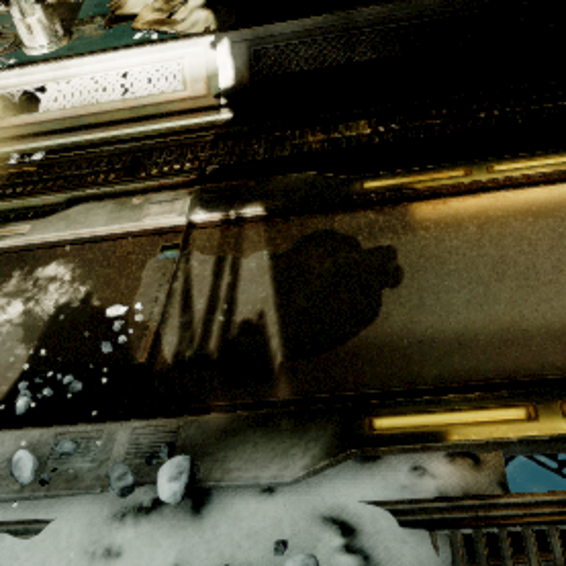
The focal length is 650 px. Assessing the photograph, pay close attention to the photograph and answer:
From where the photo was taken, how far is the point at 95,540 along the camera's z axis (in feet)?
8.31

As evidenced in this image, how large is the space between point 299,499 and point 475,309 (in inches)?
48.1

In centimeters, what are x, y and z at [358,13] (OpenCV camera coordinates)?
(60, -213, 502)

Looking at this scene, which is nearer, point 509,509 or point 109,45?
point 509,509

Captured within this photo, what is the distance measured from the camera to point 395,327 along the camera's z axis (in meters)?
3.09

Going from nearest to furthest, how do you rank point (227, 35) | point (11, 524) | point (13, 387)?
1. point (11, 524)
2. point (13, 387)
3. point (227, 35)

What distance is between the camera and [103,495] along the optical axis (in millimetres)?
2714

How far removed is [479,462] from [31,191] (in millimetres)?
3665

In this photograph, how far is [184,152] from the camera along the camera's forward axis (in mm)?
4754

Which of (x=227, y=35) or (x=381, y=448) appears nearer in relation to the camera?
(x=381, y=448)

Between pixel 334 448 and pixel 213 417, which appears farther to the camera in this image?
pixel 213 417

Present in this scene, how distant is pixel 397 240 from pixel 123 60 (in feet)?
10.3

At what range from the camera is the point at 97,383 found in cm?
323

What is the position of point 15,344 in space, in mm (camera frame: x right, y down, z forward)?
(-1432, 320, 3578)

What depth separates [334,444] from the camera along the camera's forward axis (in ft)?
8.66

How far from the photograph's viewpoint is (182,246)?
3.93 m

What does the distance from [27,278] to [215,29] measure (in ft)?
8.66

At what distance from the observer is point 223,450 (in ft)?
8.96

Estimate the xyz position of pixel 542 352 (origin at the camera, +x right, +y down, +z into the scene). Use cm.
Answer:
(112, 29, 280)

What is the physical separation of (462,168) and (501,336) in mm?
1313

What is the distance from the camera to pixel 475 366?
2.82 metres

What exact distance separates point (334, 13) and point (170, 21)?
148 cm

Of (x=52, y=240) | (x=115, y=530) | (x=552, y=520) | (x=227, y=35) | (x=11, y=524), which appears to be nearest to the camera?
(x=552, y=520)
